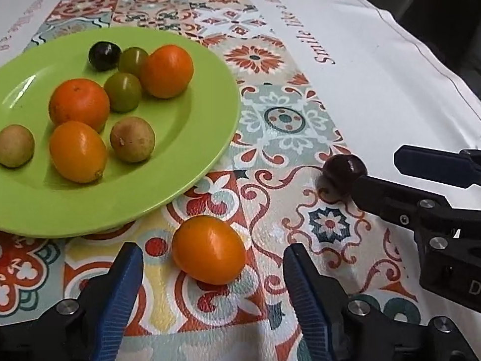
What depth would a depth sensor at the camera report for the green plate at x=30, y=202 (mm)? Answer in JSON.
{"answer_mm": 145}
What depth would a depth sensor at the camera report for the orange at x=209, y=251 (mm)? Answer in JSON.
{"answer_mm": 128}
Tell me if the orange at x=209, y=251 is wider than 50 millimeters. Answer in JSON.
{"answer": false}
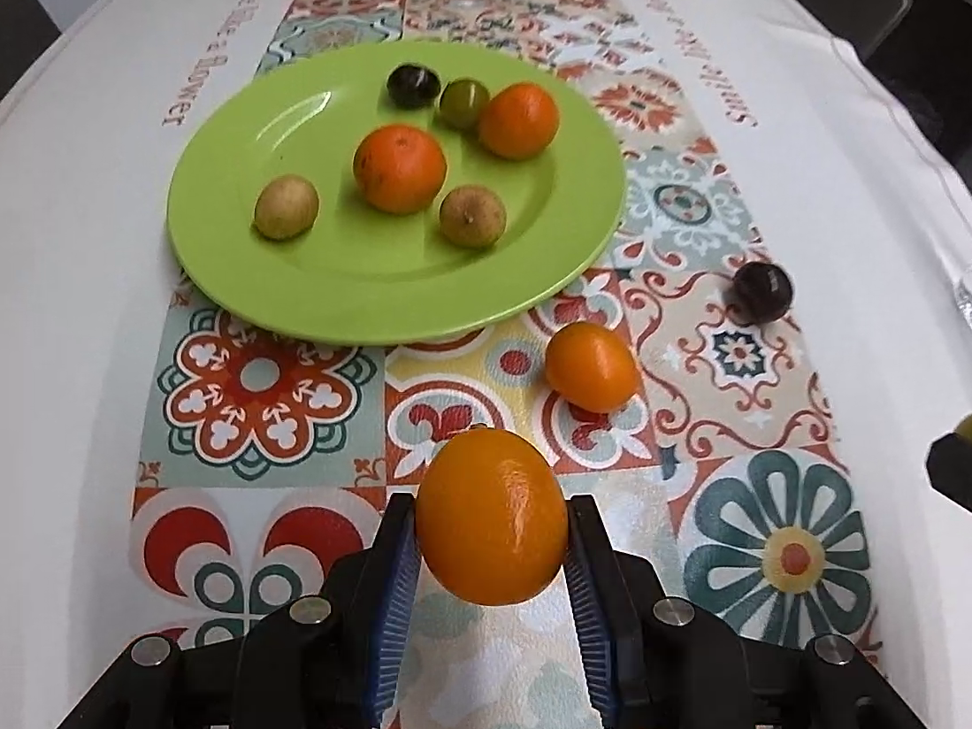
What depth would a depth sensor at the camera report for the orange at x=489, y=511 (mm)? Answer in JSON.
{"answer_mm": 103}
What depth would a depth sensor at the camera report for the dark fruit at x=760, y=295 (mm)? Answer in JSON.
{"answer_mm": 221}
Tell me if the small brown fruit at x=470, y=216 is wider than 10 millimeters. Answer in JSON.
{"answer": true}
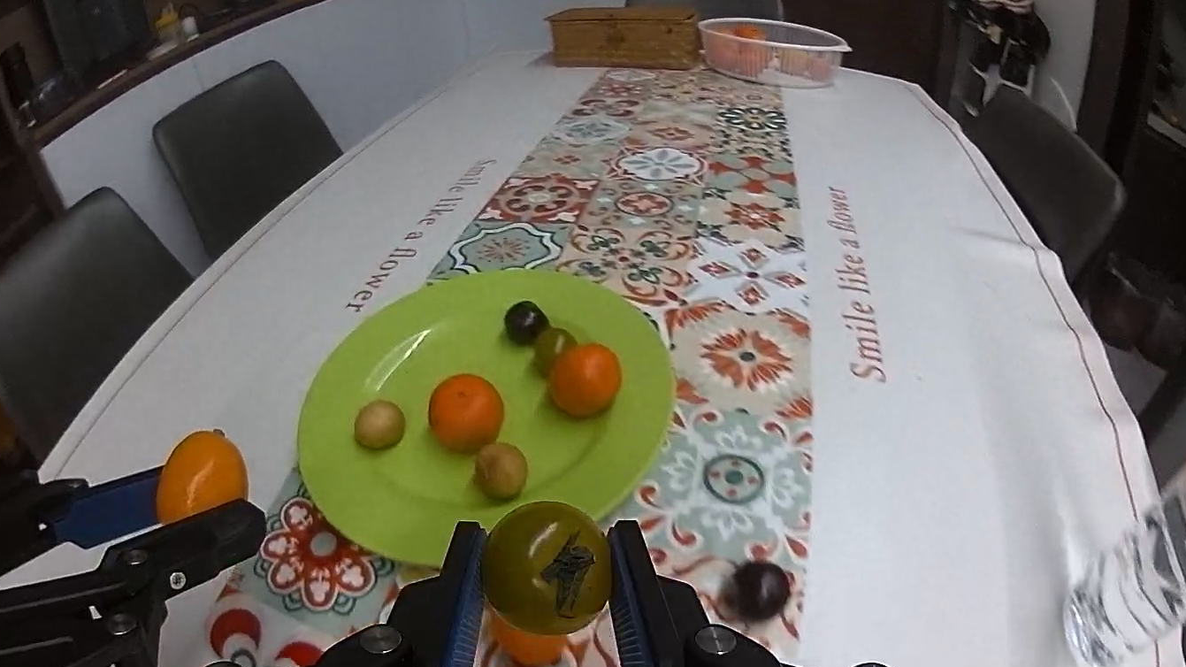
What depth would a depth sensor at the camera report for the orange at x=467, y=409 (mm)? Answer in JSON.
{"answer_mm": 278}
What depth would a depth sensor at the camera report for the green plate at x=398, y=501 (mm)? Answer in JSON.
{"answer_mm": 272}
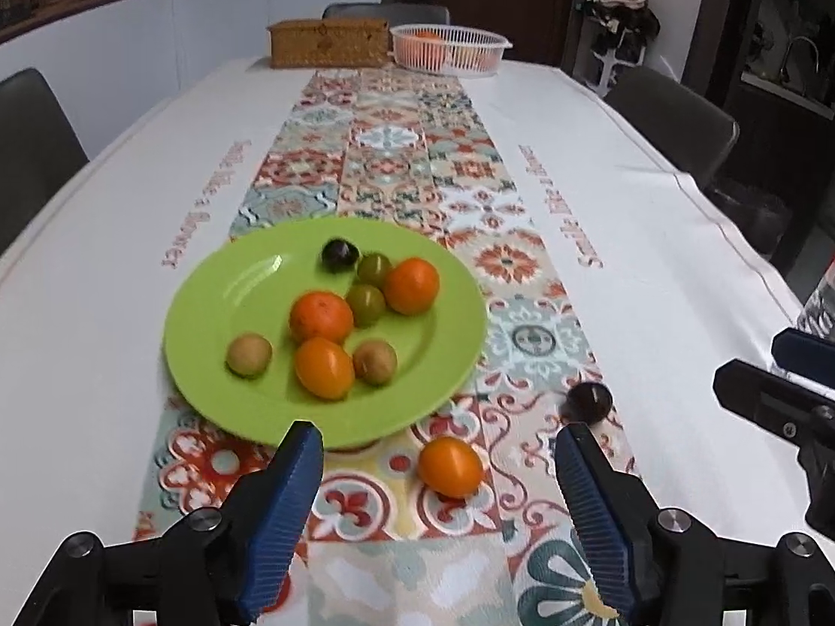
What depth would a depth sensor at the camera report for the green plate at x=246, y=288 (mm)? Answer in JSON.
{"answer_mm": 326}
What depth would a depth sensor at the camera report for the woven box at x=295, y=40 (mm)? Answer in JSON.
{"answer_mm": 826}
